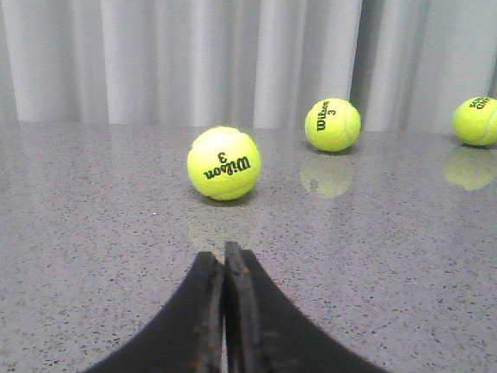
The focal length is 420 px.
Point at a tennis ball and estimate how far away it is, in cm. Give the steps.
Pixel: (224, 163)
Edge pixels: (187, 163), (260, 163)
Size in pixels = 260 − 187 = 73 px
True size ≈ 6.6 cm
Distance from the camera = focal length × true size ÷ size in pixels = 420 × 6.6 ÷ 73 = 38.0 cm
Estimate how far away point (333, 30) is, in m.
0.621
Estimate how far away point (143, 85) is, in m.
0.654
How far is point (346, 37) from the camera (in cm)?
61.5
